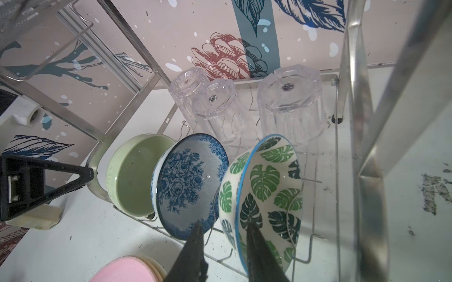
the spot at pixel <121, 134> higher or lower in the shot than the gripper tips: higher
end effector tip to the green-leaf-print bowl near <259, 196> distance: 5 inches
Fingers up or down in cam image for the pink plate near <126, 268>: down
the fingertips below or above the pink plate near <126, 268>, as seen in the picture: above
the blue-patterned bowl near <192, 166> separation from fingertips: 6 inches
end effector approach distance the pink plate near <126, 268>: 3 inches
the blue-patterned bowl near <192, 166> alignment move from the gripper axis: left by 2 inches, then down by 2 inches
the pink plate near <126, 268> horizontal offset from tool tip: left by 6 inches
